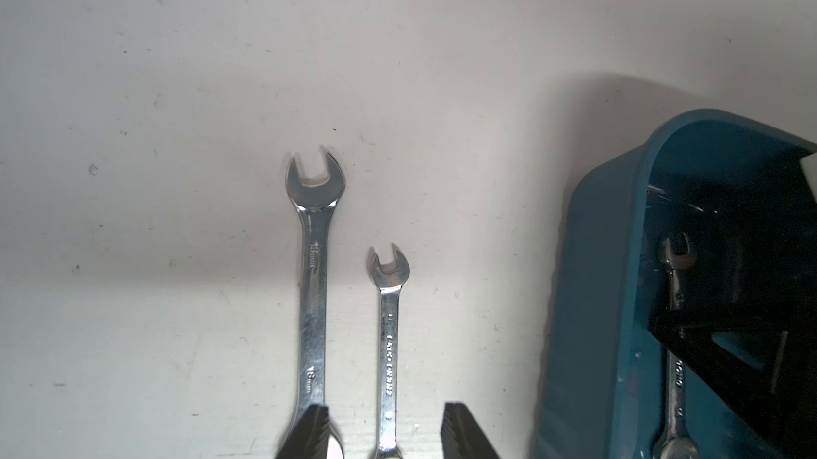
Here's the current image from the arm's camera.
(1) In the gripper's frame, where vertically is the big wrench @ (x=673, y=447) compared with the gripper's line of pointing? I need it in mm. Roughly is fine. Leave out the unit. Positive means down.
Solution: 121
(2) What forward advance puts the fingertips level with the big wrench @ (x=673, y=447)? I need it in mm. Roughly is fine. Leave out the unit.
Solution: 65
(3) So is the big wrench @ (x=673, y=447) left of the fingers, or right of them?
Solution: right
